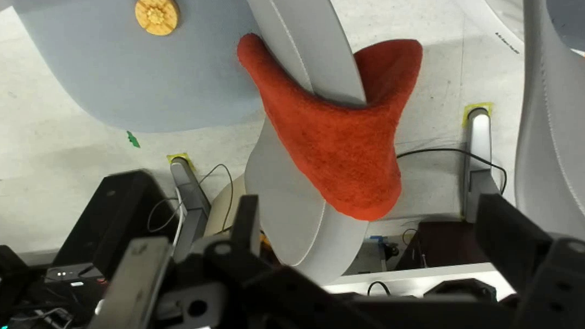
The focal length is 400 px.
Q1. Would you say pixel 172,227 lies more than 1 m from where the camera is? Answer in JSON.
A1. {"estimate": true}

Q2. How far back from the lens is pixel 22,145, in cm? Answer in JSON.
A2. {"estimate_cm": 153.8}

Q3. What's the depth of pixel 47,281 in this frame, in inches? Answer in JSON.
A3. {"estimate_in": 49.2}

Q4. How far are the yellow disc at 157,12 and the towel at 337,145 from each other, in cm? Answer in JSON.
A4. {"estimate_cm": 52.7}

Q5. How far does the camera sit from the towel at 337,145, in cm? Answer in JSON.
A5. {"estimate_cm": 32.3}

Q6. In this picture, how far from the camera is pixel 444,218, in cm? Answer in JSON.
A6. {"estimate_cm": 162.6}

